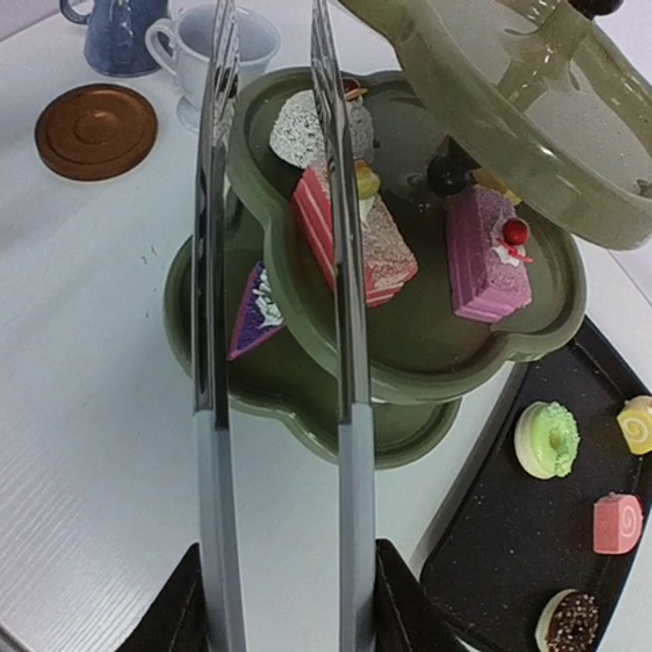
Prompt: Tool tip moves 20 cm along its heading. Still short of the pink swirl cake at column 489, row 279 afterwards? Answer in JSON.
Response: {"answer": false}

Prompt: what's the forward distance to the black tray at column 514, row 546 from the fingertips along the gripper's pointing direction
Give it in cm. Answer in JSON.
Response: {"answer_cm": 16.3}

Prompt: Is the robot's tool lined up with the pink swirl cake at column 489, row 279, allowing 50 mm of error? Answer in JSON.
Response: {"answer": false}

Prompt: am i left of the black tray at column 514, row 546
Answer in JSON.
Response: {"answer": true}

